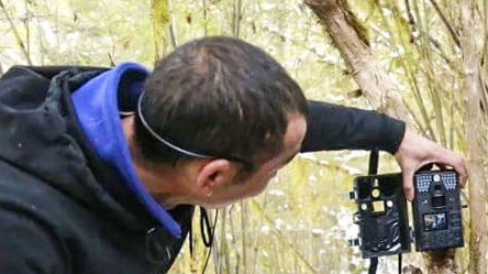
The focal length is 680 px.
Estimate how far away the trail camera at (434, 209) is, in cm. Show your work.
Edges: (431, 167), (435, 250)
Real size ≈ 10.6 cm
Size in pixels = sqrt((435 - 431)^2 + (250 - 167)^2) = 83 px
Depth = focal length * real size / size in pixels = 680 * 10.6 / 83 = 86.8 cm
